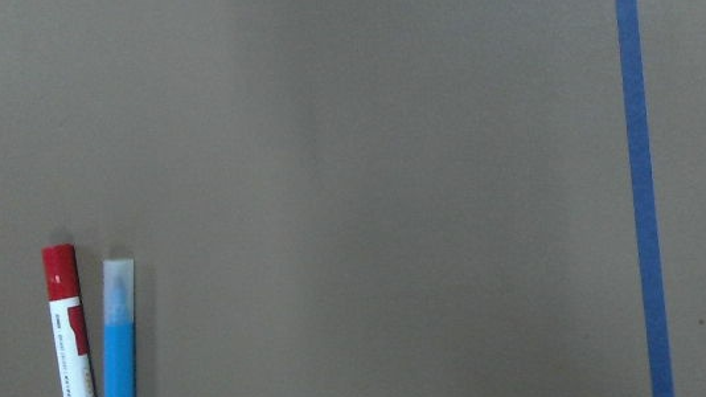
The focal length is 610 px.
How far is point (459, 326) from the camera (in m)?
0.315
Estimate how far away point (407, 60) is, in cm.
32.5
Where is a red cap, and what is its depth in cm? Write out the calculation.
Pixel: (58, 257)
Endpoints: (56, 245), (65, 298)
Span in the image = sqrt((65 - 56)**2 + (298 - 245)**2) = 54 px
Real span ~ 3.1 cm
Depth = focal length * real span / span in the image = 610 * 3.1 / 54 = 35.0 cm
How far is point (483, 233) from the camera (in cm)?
31.5
